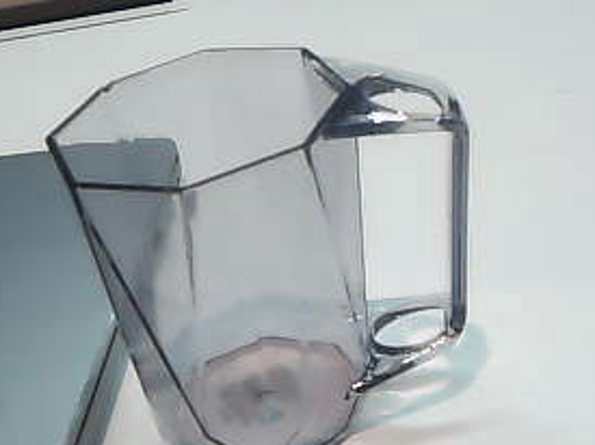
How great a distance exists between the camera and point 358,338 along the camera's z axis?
0.281 meters

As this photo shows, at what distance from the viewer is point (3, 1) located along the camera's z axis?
72.9 centimetres

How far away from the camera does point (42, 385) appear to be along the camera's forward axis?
0.307 m

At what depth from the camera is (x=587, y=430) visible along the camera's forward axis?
0.282m

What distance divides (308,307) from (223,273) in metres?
0.029

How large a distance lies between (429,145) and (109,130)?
7.53 inches

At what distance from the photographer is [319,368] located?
27.4 cm

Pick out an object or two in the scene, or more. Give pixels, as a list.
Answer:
- water cup (265, 271)

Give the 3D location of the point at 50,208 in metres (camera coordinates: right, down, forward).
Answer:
(-0.101, -0.006, 0.400)

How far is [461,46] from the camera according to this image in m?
0.515

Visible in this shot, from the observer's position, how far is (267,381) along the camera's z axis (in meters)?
0.270

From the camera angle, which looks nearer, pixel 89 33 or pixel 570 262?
pixel 570 262

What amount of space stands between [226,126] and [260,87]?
1.8 centimetres

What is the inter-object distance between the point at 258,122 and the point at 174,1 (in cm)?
38.7

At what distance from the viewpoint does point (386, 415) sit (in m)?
0.298

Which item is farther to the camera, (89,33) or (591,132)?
(89,33)

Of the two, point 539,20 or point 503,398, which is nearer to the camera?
point 503,398

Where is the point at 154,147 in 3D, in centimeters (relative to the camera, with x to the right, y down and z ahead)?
(-4.2, -2.2, 28.9)
